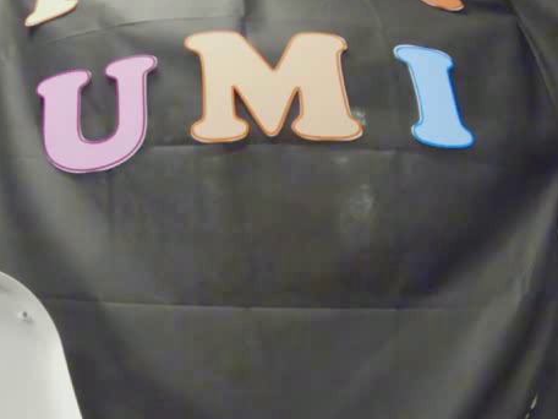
Camera-to-spot at pixel x=31, y=298 range?
[A] 1.458 meters
[B] 0.892 meters
[C] 2.385 meters
[D] 0.545 meters
-> D
Depth reading at the black cloth wall located at x=267, y=306?
[A] 0.354 meters
[B] 0.523 meters
[C] 0.774 meters
[D] 1.145 meters
-> C
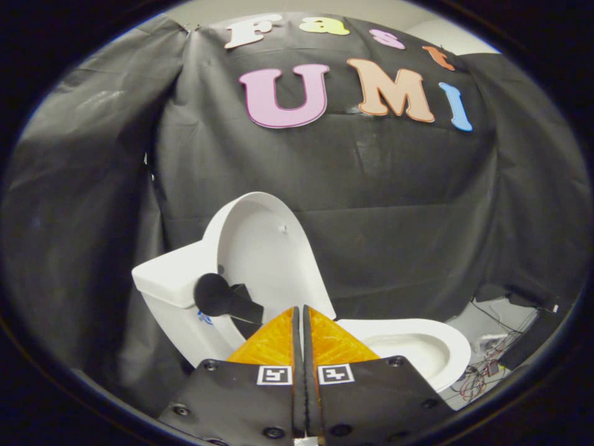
Camera-to-black knob located at x=214, y=295 range?
[A] 0.157 meters
[B] 0.335 meters
[C] 0.229 meters
-> A
Depth reading at the tank located at x=167, y=282?
[A] 0.108 meters
[B] 0.184 meters
-> B
